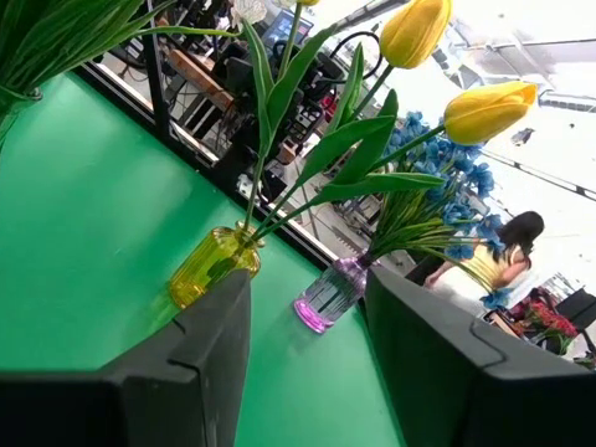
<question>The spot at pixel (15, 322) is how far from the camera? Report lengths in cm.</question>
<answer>Around 26.0 centimetres.</answer>
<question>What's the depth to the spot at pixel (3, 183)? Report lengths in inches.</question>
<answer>Around 13.8 inches.</answer>
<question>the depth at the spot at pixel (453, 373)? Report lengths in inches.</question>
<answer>Around 2.6 inches.</answer>
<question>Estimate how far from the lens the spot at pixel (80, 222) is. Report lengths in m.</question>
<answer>Around 0.388 metres.</answer>
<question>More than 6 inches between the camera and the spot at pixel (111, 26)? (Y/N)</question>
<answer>Y.</answer>
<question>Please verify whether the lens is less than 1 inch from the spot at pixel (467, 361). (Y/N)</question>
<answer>N.</answer>
